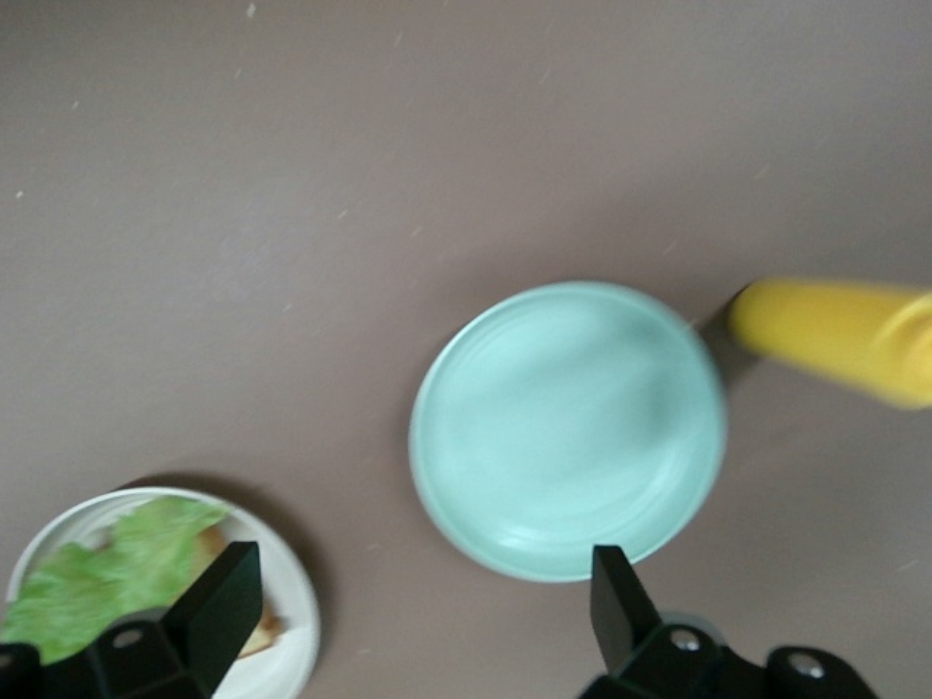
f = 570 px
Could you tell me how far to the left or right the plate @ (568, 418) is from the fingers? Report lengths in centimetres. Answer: right 7.9 centimetres
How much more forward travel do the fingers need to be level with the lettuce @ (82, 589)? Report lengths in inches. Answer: approximately 7.0 inches
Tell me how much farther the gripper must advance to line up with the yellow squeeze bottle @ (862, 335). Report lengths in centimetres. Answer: approximately 9.2 centimetres
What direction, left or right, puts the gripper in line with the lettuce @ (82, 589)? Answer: left
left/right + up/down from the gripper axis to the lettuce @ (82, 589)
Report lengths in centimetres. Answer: left 23.1 centimetres; down 11.1 centimetres
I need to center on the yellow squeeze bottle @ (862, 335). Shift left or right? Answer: right
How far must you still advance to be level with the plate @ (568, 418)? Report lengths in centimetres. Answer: approximately 21.3 centimetres
